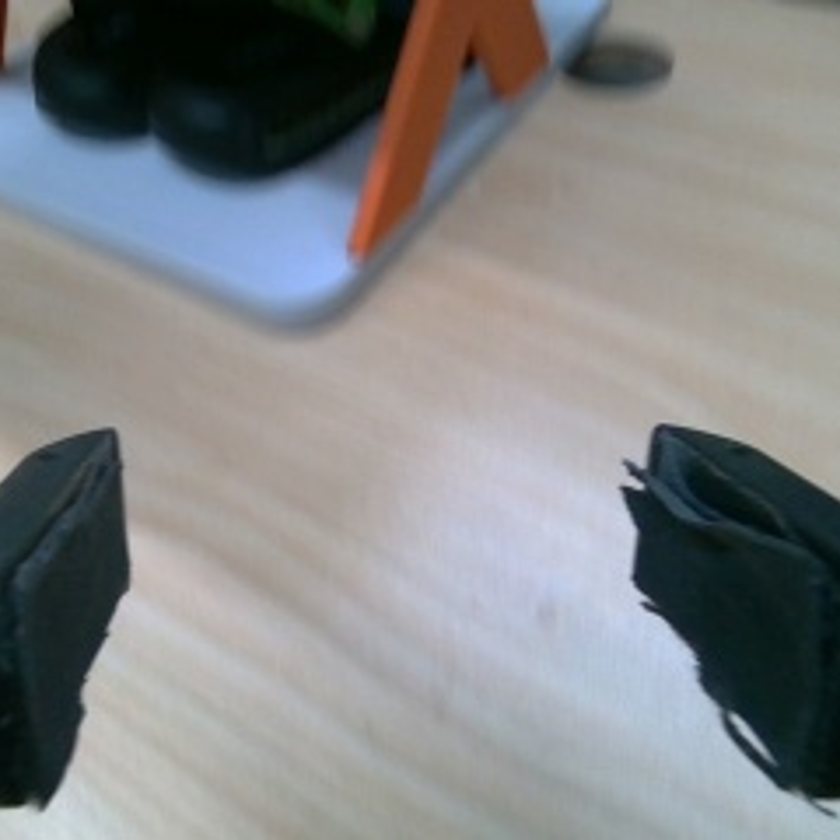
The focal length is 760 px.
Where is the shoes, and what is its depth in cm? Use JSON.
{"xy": [225, 89], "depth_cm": 28.2}
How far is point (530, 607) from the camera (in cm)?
19.3
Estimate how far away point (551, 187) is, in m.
0.289
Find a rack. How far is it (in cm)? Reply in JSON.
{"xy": [243, 246], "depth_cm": 27.3}
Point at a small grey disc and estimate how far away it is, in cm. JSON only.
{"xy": [621, 64], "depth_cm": 33.2}
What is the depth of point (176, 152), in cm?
29.7
